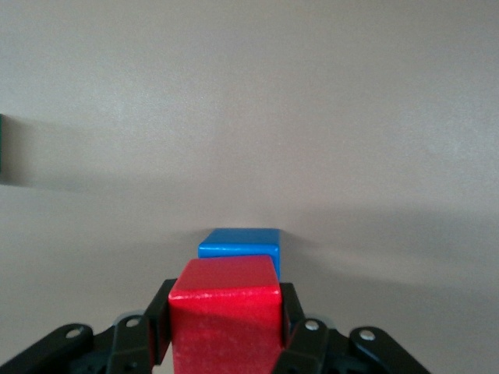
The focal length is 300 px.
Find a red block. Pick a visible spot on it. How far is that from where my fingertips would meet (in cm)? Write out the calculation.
Where the fingertips would meet: at (231, 298), depth ≈ 16.4 cm
Red block: at (226, 300), depth ≈ 12.9 cm
Ahead = object depth - fingertip depth = 12.9 - 16.4 = -3.5 cm
Right of the fingertips ≈ 0.0 cm
Down from the fingertips ≈ -1.1 cm
Distance = √(ahead² + right² + down²) = √((-3.5)² + 0.0² + (-1.1)²) = 3.7 cm
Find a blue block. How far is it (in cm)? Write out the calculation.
Pixel: (224, 241)
Opposite edges: (198, 253), (279, 253)
Span in the image = 279 - 198 = 81 px
Physical span ≈ 4.9 cm
Distance from the camera = focal length × physical span / span in the image = 300 × 4.9 / 81 = 18.1 cm
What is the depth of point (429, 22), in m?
0.206
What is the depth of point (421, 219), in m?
0.217
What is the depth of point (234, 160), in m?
0.227
